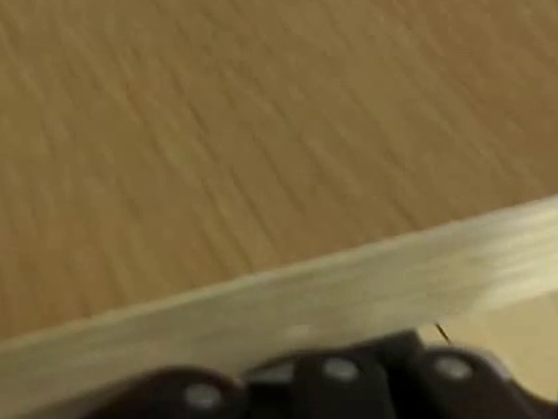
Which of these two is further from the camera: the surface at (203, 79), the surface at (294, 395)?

the surface at (203, 79)

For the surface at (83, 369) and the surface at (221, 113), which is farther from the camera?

Farther: the surface at (221, 113)

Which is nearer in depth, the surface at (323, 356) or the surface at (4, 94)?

That would be the surface at (323, 356).

